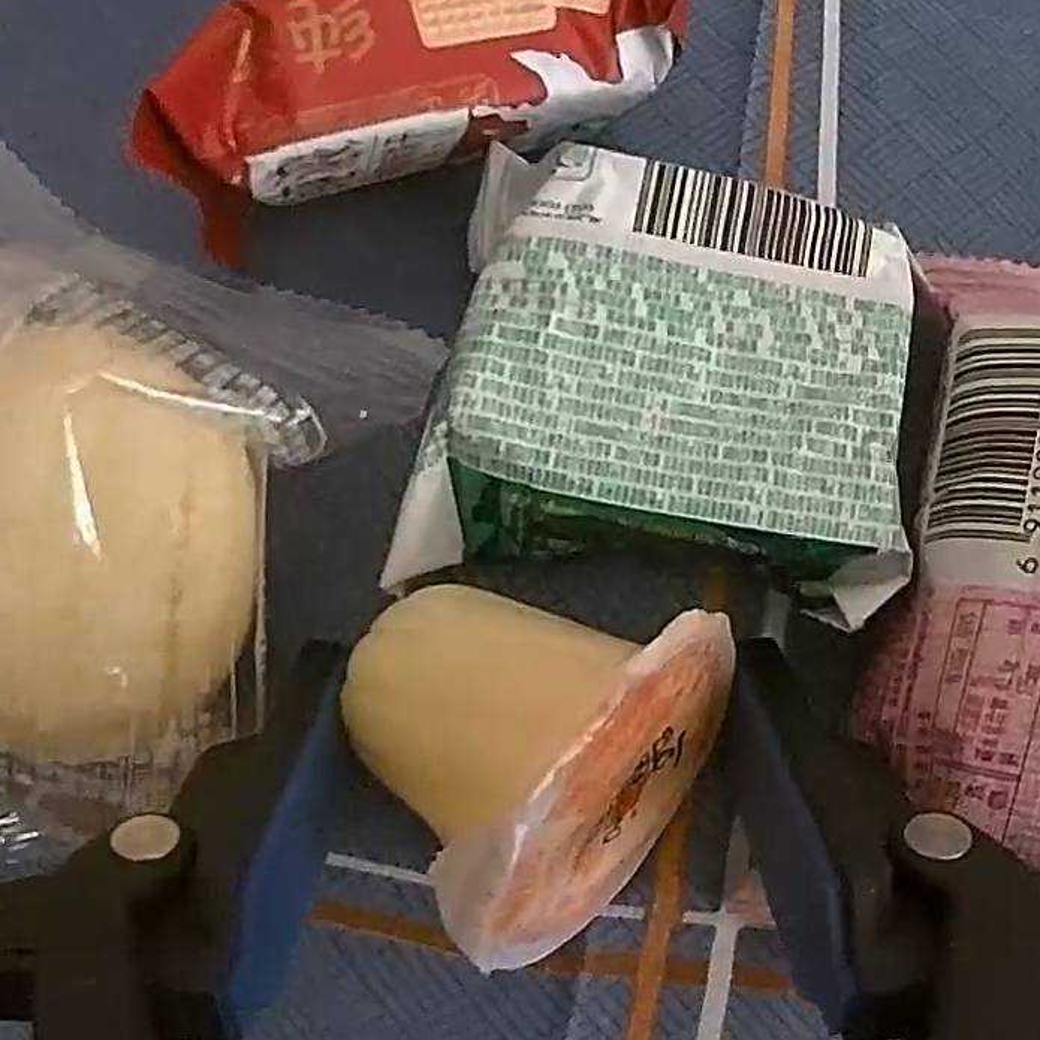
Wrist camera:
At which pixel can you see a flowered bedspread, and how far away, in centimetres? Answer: no flowered bedspread in this image
Locate a pale yellow jelly cup and estimate the distance from the camera (centimetres). Answer: [528, 726], 8.7 centimeters
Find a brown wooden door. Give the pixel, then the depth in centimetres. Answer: no brown wooden door visible
The green packet seen at [663, 397]: how wide, in centimetres? Answer: 5.7 centimeters
